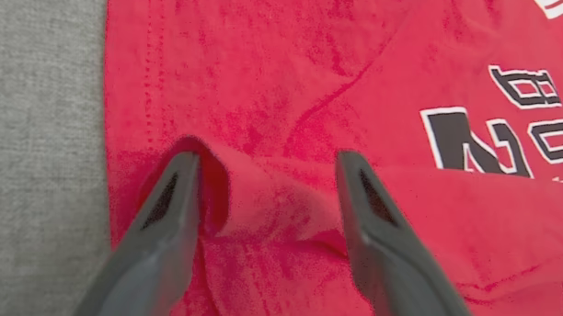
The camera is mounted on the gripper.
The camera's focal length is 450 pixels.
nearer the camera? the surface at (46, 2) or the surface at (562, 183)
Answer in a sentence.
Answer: I'd say the surface at (46, 2).
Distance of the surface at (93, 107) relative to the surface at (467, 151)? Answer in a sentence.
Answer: The distance is about 0.165 m.
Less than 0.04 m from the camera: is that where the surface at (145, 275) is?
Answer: no
